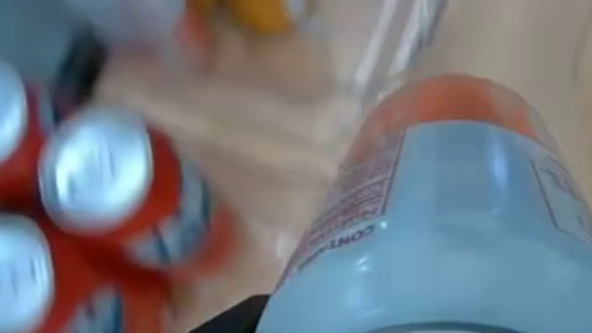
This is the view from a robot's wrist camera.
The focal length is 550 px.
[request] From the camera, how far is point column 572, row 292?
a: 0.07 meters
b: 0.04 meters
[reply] a: 0.07 meters
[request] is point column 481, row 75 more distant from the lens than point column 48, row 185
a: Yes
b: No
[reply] a: Yes
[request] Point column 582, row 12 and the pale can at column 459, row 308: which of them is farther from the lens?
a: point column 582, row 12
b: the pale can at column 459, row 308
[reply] a: point column 582, row 12
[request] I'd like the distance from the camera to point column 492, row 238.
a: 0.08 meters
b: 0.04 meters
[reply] a: 0.08 meters
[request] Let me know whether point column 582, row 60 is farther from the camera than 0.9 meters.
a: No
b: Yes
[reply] a: No
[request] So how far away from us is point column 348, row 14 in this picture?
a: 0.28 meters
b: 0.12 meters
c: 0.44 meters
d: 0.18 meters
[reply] c: 0.44 meters
